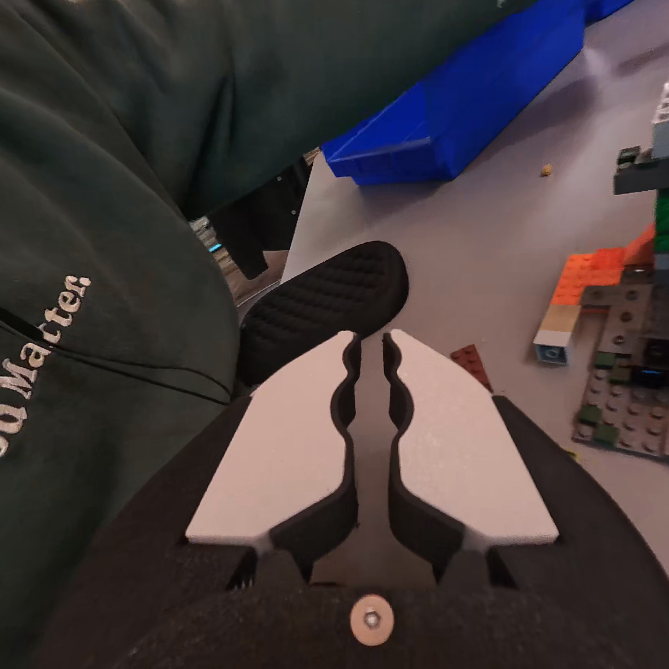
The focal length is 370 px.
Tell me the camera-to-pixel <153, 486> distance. 7.4 cm
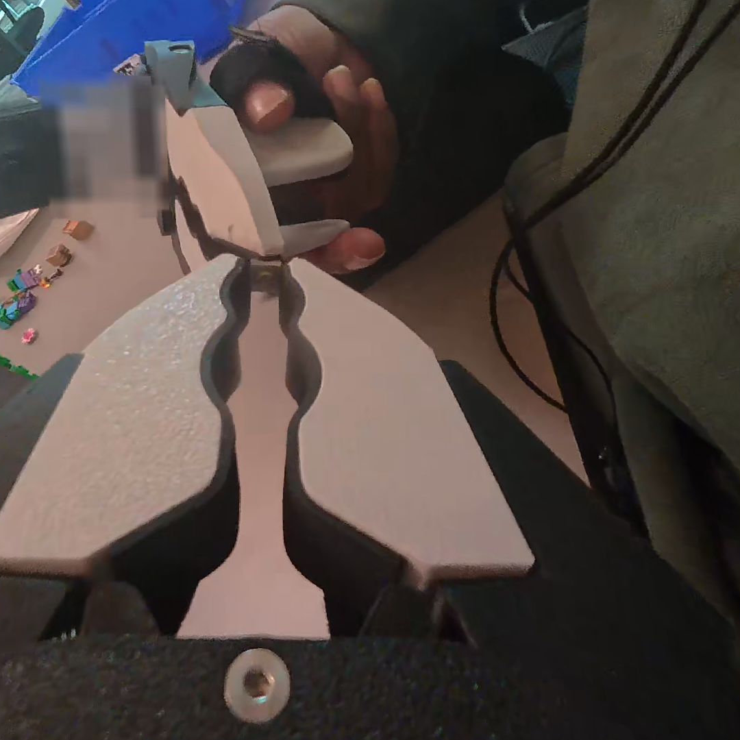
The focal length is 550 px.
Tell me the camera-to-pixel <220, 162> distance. 14.0 cm
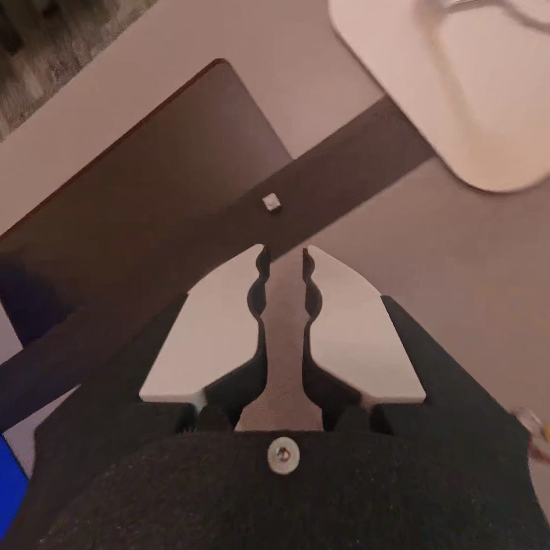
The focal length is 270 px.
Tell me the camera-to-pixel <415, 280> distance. 15.8 cm
